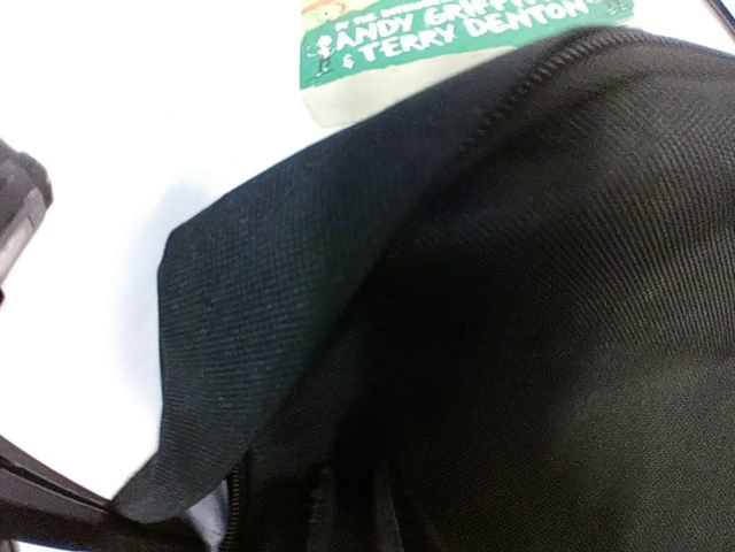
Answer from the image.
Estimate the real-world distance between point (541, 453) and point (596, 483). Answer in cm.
2.2 cm

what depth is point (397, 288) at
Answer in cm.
9.7 cm

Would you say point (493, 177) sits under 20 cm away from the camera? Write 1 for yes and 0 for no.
1

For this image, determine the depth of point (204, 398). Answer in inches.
3.0 in

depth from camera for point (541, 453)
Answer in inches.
3.6 in

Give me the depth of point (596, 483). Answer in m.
0.087 m

